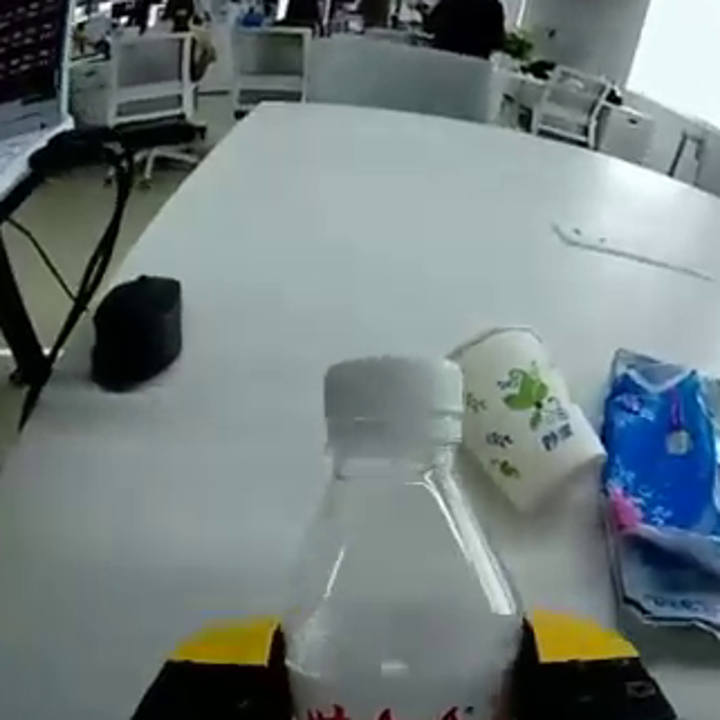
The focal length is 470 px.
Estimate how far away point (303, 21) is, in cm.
198.1
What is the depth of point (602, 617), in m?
0.202
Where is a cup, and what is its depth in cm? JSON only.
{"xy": [528, 429], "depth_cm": 21.1}
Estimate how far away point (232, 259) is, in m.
0.363
